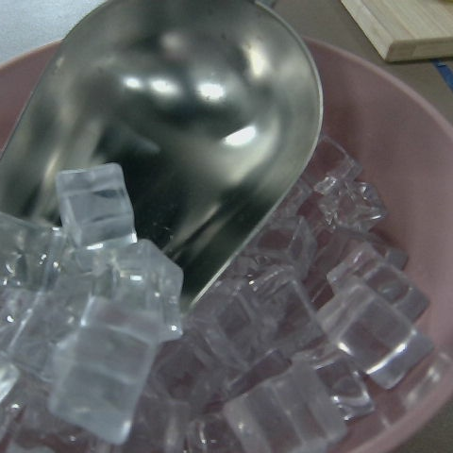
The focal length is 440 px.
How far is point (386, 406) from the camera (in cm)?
11.1
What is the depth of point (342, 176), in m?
0.196
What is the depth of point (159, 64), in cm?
18.1
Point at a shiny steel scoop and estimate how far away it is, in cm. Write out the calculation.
Position in the image: (194, 93)
Opposite edges: (30, 99), (266, 216)
Apparent size = √((266 - 30)² + (216 - 99)²) = 263 px
Real size ≈ 10.6 cm
Depth = focal length · real size / apparent size = 440 · 10.6 / 263 = 17.7 cm
